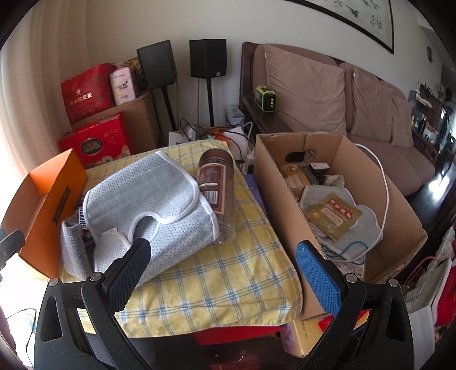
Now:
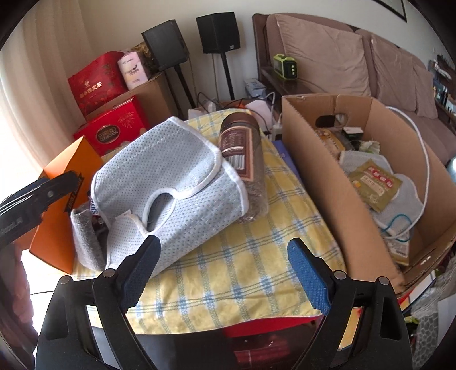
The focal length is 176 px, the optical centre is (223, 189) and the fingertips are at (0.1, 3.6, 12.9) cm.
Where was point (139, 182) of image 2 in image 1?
[127, 204]
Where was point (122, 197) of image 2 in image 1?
[110, 216]
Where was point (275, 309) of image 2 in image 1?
[240, 316]
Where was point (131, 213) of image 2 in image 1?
[117, 230]
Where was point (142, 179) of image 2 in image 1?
[129, 202]
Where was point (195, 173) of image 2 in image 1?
[177, 202]
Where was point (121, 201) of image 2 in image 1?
[109, 219]
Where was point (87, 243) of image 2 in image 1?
[77, 254]
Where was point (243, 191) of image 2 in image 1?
[215, 222]
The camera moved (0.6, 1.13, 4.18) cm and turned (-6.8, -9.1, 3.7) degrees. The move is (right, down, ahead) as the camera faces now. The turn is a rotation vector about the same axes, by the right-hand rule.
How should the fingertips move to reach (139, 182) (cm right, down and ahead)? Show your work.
Match in image 1: (127, 204)
Lens distortion: too large to triangulate
Estimated depth ≈ 20.8 cm
Right of the camera ≈ -10.9 cm
Down from the camera ≈ -0.8 cm
From the fingertips = (right, down, depth) − fingertips = (-10.9, -0.8, 20.8) − (0.1, 3.6, 12.9) = (-11.0, -4.4, 7.9) cm
Between the fingers? no
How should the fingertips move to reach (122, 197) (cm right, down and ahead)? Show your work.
Match in image 1: (110, 216)
Lens distortion: too large to triangulate
Estimated depth ≈ 20.6 cm
Right of the camera ≈ -13.6 cm
Down from the camera ≈ 1.1 cm
From the fingertips = (right, down, depth) − fingertips = (-13.6, 1.1, 20.6) − (0.1, 3.6, 12.9) = (-13.7, -2.5, 7.7) cm
Between the fingers? no
